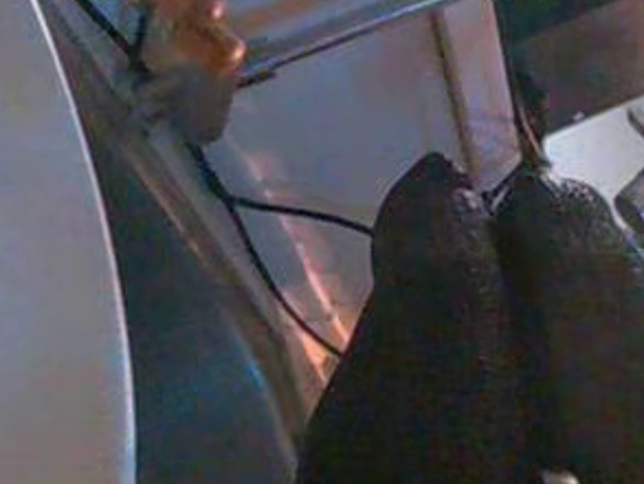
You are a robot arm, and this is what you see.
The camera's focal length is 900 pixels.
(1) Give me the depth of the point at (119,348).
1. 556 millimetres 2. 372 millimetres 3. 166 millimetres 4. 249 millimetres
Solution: 3
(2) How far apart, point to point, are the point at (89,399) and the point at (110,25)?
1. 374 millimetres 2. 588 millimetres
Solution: 1
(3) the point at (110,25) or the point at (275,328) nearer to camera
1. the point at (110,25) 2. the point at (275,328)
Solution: 1
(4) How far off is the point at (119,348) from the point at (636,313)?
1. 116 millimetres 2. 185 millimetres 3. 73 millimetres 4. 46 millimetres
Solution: 1
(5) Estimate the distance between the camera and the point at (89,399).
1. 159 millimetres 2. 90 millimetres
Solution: 1
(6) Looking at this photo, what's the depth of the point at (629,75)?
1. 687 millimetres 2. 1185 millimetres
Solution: 1
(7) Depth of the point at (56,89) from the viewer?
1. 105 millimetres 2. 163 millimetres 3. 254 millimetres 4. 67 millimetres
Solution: 2
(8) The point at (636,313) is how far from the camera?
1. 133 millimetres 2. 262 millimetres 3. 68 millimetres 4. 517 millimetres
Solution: 3
